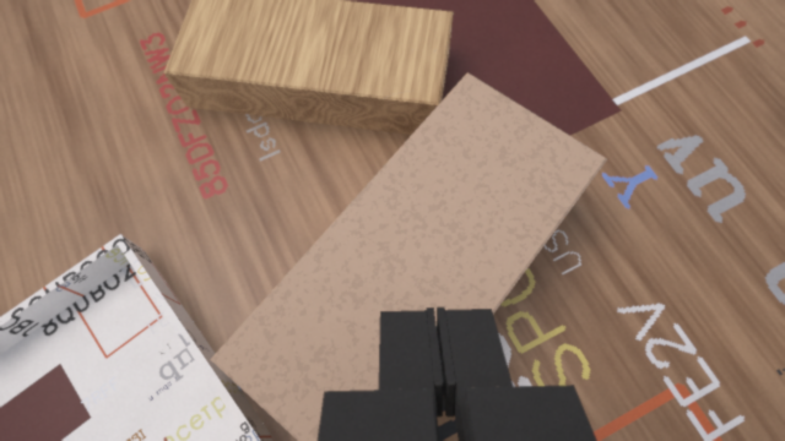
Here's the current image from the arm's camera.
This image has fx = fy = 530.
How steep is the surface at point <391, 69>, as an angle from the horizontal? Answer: 0°.
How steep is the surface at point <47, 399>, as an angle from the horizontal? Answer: 0°.
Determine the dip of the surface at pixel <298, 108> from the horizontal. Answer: 90°.
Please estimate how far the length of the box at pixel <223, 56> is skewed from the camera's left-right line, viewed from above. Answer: 9°.
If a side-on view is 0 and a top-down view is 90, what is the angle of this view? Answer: 68°.
